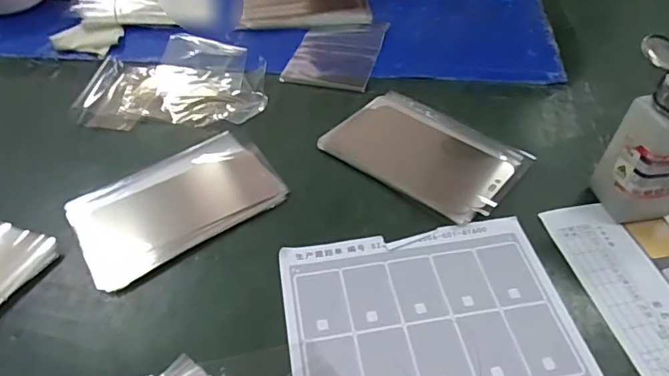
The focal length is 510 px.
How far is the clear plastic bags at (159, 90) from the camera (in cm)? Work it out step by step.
Edge pixels: (70, 107), (268, 97)
Actual size ≈ 23.0 cm
Size in pixels = √((268 - 70)² + (107 - 97)²) = 198 px
Distance = focal length · actual size / size in pixels = 510 · 23.0 / 198 = 59.2 cm
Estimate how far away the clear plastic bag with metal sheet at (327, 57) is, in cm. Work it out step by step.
Edge pixels: (279, 80), (389, 23)
Actual size ≈ 15.3 cm
Size in pixels = √((389 - 279)² + (80 - 23)²) = 124 px
Distance = focal length · actual size / size in pixels = 510 · 15.3 / 124 = 62.9 cm
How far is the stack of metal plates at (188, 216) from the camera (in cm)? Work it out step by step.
Edge pixels: (81, 252), (266, 160)
Actual size ≈ 18.5 cm
Size in pixels = √((266 - 81)² + (252 - 160)²) = 207 px
Distance = focal length · actual size / size in pixels = 510 · 18.5 / 207 = 45.6 cm
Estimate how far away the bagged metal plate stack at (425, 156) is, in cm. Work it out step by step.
Edge pixels: (354, 113), (505, 195)
Actual size ≈ 17.0 cm
Size in pixels = √((505 - 354)² + (195 - 113)²) = 172 px
Distance = focal length · actual size / size in pixels = 510 · 17.0 / 172 = 50.4 cm
